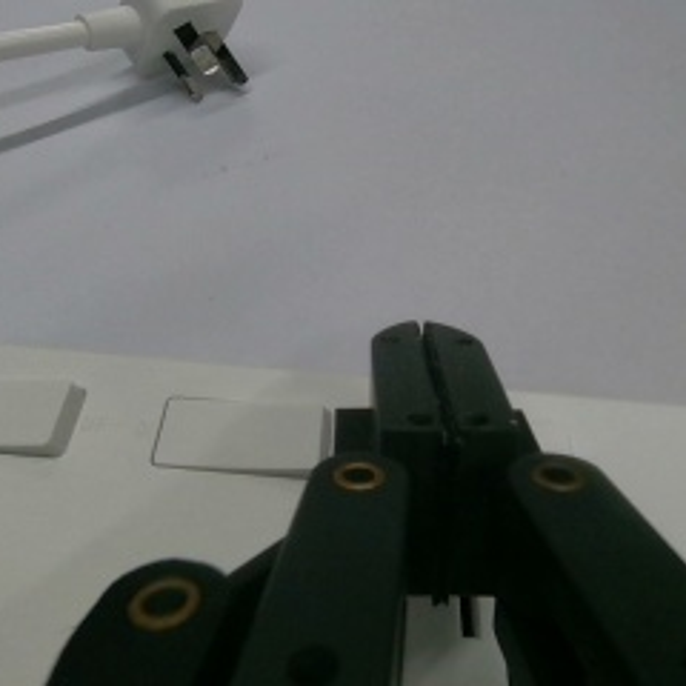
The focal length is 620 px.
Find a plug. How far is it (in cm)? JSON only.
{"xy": [172, 44], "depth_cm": 20.3}
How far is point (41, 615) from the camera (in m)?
0.087
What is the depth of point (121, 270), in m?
0.162
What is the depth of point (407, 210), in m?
0.188
